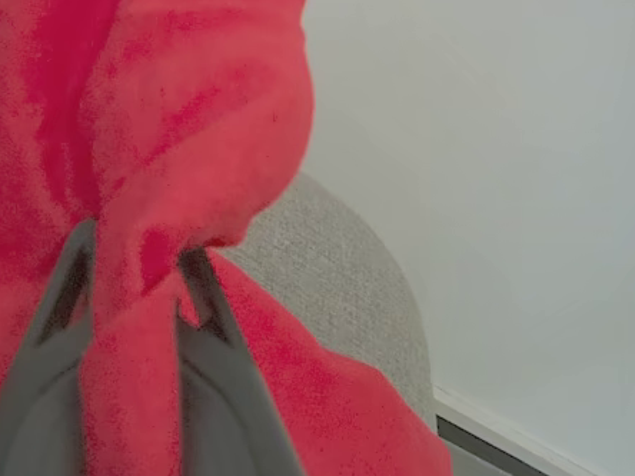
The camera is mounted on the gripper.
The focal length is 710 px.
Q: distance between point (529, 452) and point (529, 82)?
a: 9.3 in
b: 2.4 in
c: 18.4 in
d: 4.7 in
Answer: c: 18.4 in
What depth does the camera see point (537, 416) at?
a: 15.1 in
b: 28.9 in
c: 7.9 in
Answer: b: 28.9 in
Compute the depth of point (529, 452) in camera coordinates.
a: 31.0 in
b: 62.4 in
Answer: a: 31.0 in
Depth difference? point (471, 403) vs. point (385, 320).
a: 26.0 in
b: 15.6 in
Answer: b: 15.6 in
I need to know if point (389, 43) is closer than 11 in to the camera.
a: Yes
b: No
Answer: b: No
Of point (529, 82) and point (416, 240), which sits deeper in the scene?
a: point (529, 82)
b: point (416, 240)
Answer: b: point (416, 240)
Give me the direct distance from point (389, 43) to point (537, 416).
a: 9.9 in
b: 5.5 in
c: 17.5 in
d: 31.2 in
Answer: c: 17.5 in
